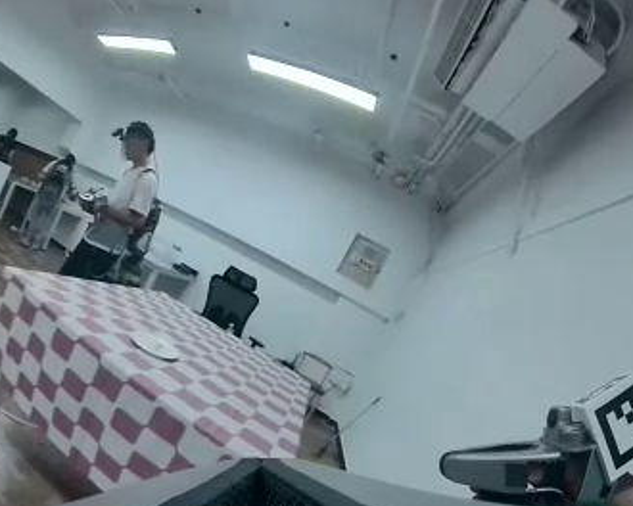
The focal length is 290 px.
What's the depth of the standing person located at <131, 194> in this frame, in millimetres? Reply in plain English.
Relative to the camera, the standing person located at <131, 194> sits at a depth of 1670 millimetres.
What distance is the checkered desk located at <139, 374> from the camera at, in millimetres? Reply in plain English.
The z-distance from the camera to the checkered desk located at <139, 374> is 532 millimetres.
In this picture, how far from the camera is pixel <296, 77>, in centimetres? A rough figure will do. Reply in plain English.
In this image, the depth of pixel <296, 77> is roughly 245 centimetres.
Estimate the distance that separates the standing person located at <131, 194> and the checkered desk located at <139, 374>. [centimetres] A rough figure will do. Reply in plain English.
The checkered desk located at <139, 374> lies at a distance from the standing person located at <131, 194> of about 154 centimetres.
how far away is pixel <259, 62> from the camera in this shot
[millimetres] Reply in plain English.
The distance between the lens and pixel <259, 62> is 2423 millimetres.
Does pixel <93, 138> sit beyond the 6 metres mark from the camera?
no
